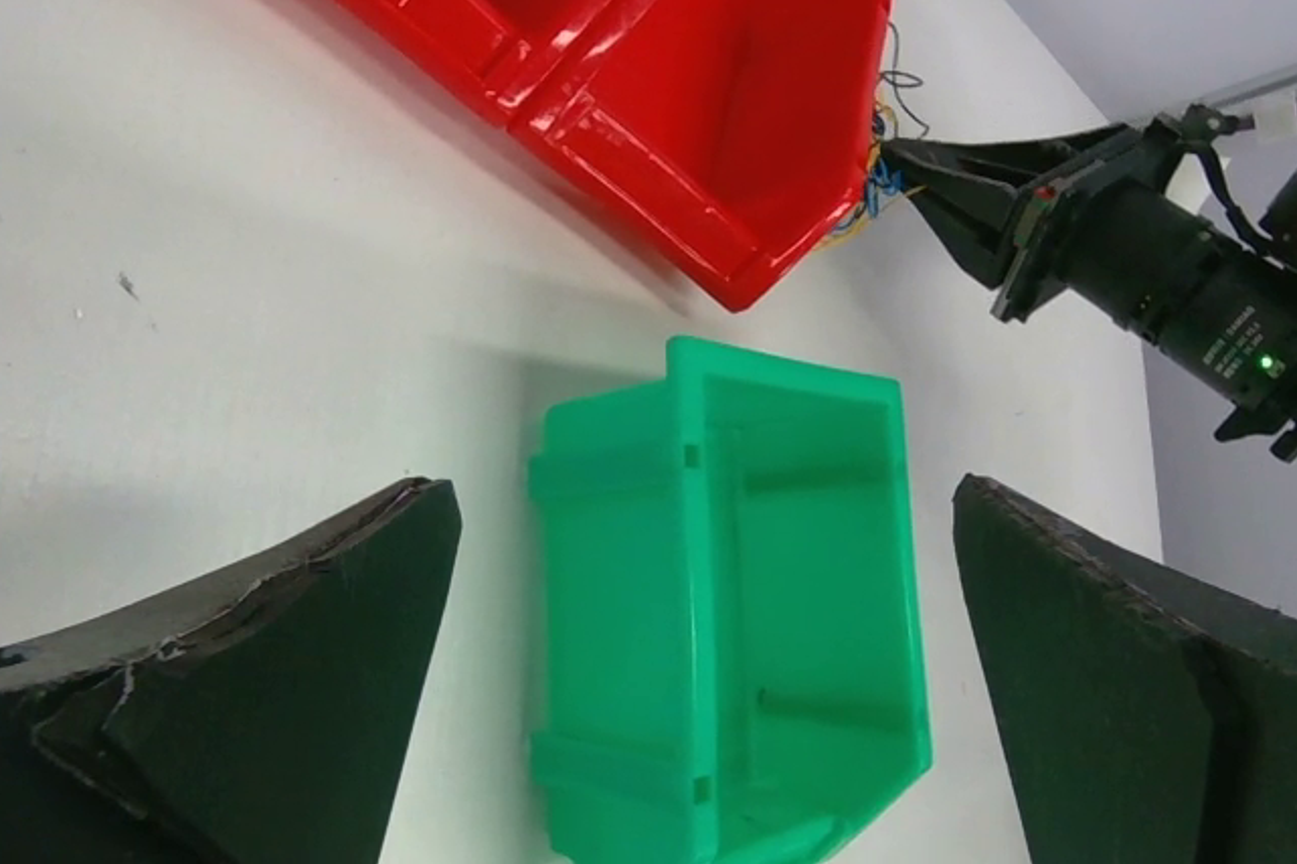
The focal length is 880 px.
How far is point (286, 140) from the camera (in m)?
0.254
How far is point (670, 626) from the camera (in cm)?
24.6
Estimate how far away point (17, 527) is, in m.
0.194
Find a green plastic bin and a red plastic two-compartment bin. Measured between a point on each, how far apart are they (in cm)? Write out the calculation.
Green plastic bin: pixel (682, 612), depth ≈ 24.1 cm
Red plastic two-compartment bin: pixel (695, 71), depth ≈ 39.7 cm
Difference across the image ≈ 20.5 cm
Depth difference = 39.7 - 24.1 = 15.6 cm
Total distance = sqrt(difference across the image^2 + depth difference^2) = sqrt(20.5^2 + 15.6^2) = 25.8 cm
